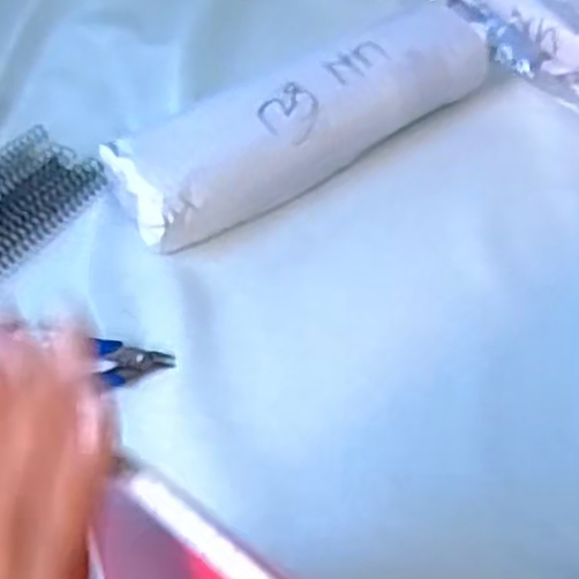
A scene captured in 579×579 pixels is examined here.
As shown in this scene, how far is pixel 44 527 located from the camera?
252 millimetres

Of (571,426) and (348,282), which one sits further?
(348,282)

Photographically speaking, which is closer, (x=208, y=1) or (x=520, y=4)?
(x=520, y=4)

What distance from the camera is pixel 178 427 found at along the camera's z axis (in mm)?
474

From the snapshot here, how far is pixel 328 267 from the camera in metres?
0.551

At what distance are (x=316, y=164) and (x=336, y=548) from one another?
0.265 m

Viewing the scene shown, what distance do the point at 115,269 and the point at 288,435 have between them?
16.6 centimetres

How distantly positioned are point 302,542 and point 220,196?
225 millimetres

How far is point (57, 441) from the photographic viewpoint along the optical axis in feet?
0.792

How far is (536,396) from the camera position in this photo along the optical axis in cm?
49.6

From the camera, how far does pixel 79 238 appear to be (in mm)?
574

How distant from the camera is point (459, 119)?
2.071 feet

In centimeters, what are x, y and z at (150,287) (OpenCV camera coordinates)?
(-8.8, -0.1, 54.3)

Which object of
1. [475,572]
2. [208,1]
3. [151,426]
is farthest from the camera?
[208,1]

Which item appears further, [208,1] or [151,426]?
[208,1]

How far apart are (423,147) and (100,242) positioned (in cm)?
23.6

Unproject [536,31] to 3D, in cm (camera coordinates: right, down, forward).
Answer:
(19.1, -19.8, 66.6)

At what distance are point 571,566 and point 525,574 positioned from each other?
0.024m

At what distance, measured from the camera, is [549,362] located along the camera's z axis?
0.512m

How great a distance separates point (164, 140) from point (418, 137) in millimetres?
186

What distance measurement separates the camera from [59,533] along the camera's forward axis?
0.833 ft

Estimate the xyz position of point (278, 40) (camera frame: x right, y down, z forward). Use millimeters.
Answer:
(-10, -218, 757)

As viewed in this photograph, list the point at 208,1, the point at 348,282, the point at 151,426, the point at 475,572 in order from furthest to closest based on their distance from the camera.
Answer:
the point at 208,1, the point at 348,282, the point at 151,426, the point at 475,572
